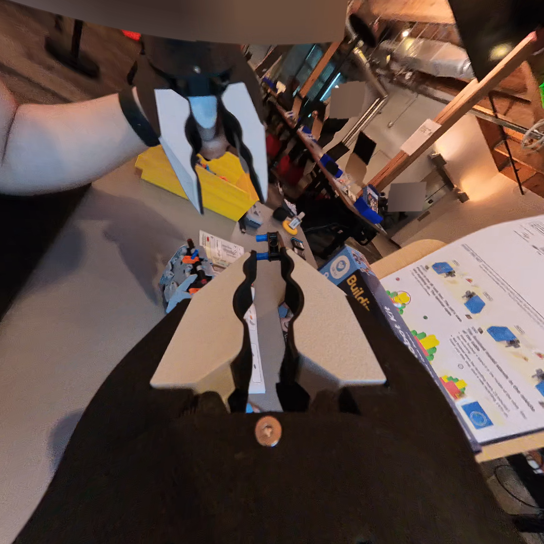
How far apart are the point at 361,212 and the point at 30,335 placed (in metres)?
2.461

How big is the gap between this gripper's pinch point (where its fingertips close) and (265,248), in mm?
543

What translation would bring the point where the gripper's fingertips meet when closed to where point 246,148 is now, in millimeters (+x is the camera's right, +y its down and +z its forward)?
(-20, -90, 39)

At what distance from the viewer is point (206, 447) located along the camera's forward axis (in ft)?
0.156

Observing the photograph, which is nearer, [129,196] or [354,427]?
[354,427]

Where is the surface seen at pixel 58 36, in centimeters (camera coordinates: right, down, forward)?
(-203.3, -223.8, 217.3)

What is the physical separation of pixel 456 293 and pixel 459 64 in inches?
186.38

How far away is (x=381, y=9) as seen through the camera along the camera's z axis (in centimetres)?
455.9

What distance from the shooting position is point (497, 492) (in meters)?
2.043

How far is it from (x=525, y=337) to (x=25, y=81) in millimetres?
2737

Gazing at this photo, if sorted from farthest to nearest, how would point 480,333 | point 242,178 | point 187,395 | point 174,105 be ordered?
1. point 242,178
2. point 480,333
3. point 174,105
4. point 187,395

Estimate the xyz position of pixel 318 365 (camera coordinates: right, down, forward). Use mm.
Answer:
(14, 28, 68)

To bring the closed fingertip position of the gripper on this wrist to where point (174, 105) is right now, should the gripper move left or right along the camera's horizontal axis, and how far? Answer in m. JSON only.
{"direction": "left", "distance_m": 0.077}

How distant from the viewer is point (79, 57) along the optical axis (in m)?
2.049

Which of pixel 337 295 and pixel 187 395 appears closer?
pixel 187 395

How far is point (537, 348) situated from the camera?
1.073 ft

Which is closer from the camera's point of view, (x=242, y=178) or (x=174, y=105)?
(x=174, y=105)

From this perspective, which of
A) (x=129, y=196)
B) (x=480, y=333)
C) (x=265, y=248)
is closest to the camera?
(x=480, y=333)

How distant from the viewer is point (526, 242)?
39.9 cm

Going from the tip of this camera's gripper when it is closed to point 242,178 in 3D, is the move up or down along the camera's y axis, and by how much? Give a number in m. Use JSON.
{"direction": "up", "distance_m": 0.298}

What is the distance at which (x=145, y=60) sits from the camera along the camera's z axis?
0.184 m

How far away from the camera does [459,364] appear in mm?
366

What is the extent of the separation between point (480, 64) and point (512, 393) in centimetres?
377.3

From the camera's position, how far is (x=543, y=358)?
321mm

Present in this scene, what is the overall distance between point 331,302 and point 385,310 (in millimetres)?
296

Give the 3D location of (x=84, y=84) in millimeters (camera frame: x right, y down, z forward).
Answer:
(-1610, -1603, 1955)

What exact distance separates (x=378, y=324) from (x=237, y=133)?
0.199 m
